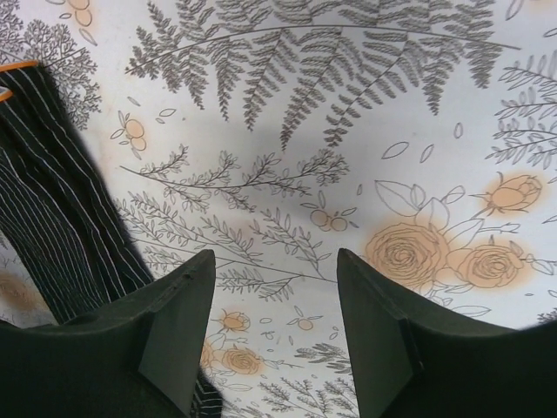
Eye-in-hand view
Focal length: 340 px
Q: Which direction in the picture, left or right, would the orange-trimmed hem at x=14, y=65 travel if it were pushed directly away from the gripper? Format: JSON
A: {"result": "left"}
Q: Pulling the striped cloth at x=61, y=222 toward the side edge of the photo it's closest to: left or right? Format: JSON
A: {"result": "left"}
